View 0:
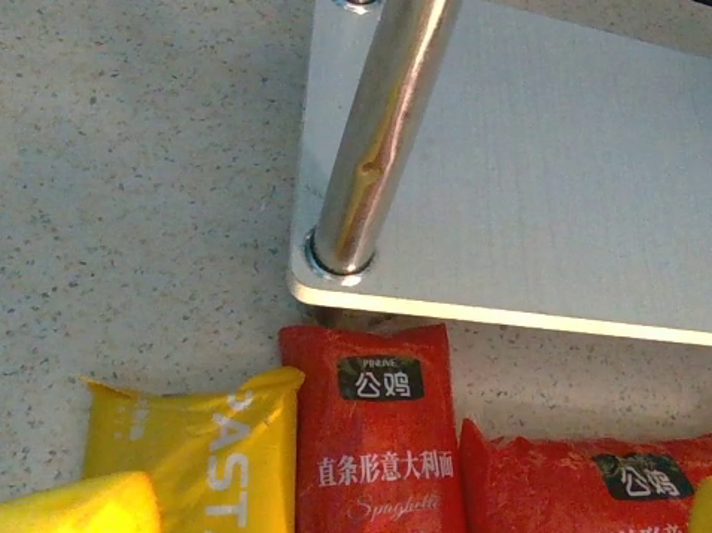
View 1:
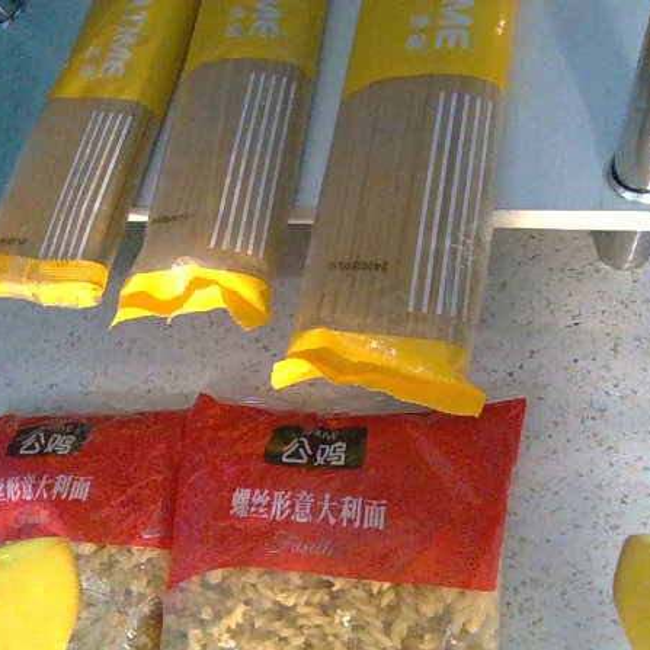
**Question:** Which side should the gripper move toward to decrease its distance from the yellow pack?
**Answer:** Left

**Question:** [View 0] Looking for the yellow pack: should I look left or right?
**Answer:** Left

